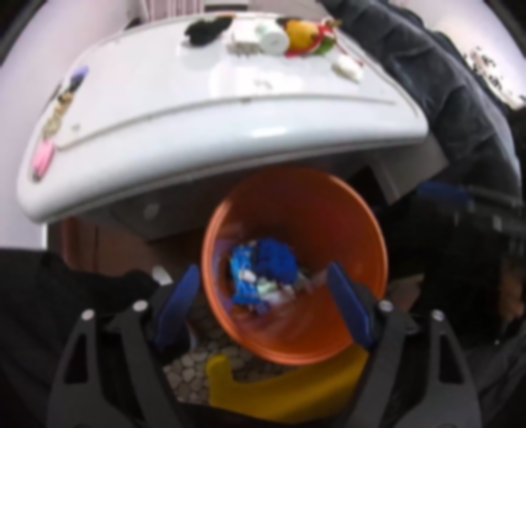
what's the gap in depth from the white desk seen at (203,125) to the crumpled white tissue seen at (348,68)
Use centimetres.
7.8 cm.
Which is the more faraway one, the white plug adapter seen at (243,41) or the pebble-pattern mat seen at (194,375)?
The pebble-pattern mat.
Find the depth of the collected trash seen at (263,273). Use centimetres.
38.7 cm.
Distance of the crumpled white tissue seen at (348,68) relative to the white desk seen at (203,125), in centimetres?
25.0 cm.
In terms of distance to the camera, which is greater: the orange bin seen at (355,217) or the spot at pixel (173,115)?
The orange bin seen at (355,217).
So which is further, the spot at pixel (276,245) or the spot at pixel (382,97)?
The spot at pixel (276,245).
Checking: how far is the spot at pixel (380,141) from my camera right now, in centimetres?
21.3 cm.
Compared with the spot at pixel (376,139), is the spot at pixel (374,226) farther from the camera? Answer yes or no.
Yes.
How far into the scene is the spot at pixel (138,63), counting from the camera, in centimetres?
18.8 cm.
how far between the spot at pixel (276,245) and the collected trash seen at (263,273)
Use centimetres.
6.1 cm.
